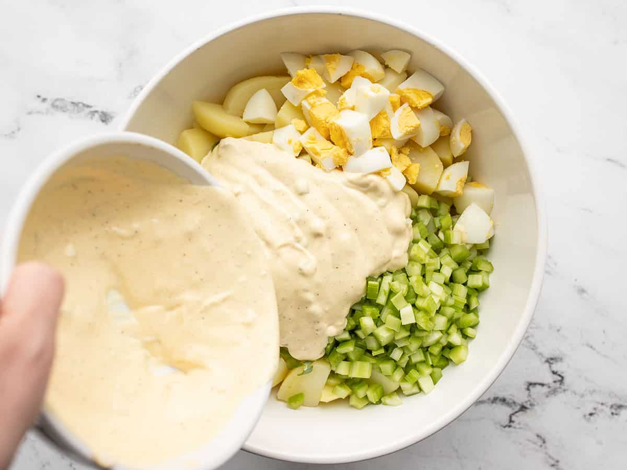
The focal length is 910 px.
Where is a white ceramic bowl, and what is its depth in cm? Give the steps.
Location: (486, 167)
Edges: (291, 10), (461, 411)
Apparent span = √((461 - 291)² + (411 - 10)²) = 436 px
Physical span ≈ 27.6 cm
Distance = focal length · physical span / apparent span = 910 · 27.6 / 436 = 57.6 cm
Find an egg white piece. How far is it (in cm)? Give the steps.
Location: (355, 129)
Edges: (344, 109), (367, 150)
Apparent span = √((367 - 344)² + (150 - 109)²) = 47 px
Physical span ≈ 2.9 cm
Distance = focal length · physical span / apparent span = 910 · 2.9 / 47 = 56.1 cm
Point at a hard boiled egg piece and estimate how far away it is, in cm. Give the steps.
Location: (323, 150)
Edges: (303, 134), (344, 164)
Apparent span = √((344 - 303)² + (164 - 134)²) = 51 px
Physical span ≈ 3.2 cm
Distance = focal length · physical span / apparent span = 910 · 3.2 / 51 = 57.1 cm
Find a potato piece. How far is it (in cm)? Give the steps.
Location: (222, 121)
Edges: (193, 109), (259, 131)
Apparent span = √((259 - 193)² + (131 - 109)²) = 70 px
Physical span ≈ 4.6 cm
Distance = focal length · physical span / apparent span = 910 · 4.6 / 70 = 59.8 cm
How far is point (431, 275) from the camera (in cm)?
59.4
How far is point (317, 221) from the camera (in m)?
0.56
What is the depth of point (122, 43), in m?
0.63
